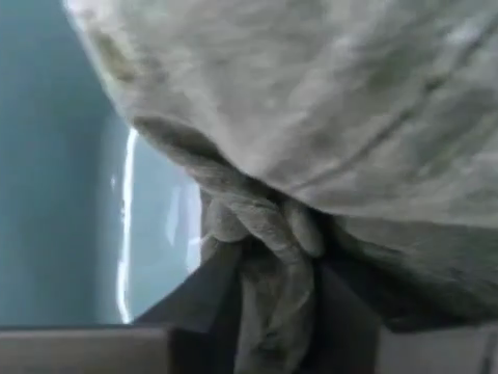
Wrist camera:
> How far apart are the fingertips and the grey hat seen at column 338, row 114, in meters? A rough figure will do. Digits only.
0.06
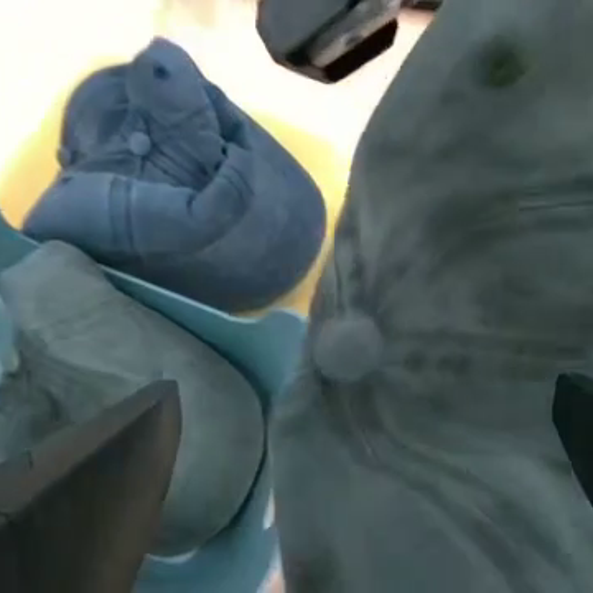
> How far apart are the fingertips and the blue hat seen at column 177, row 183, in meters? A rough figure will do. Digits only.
0.29
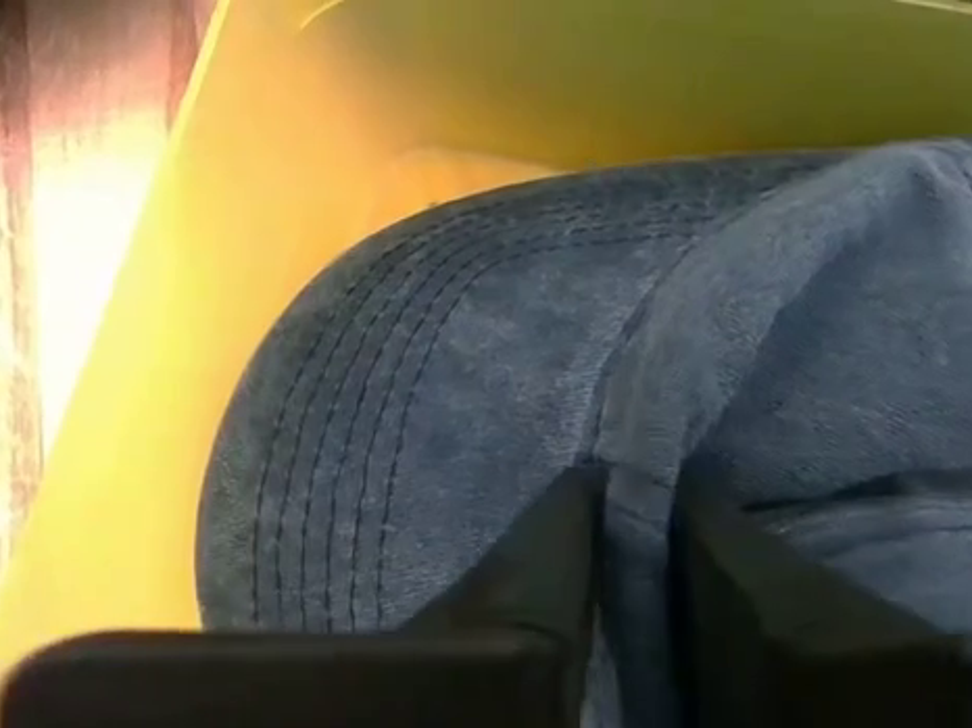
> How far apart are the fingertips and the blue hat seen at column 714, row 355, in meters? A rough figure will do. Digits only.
0.03
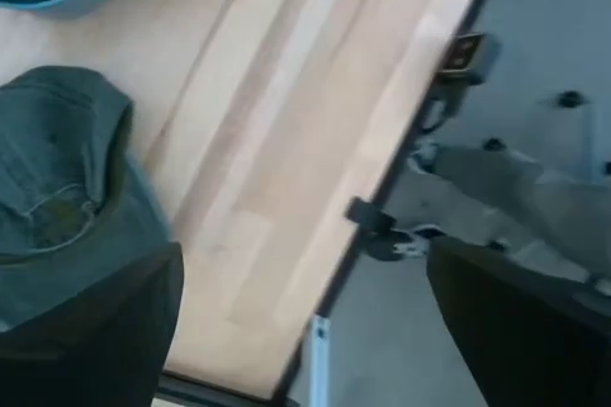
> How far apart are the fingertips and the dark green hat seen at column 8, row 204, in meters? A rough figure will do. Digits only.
0.30
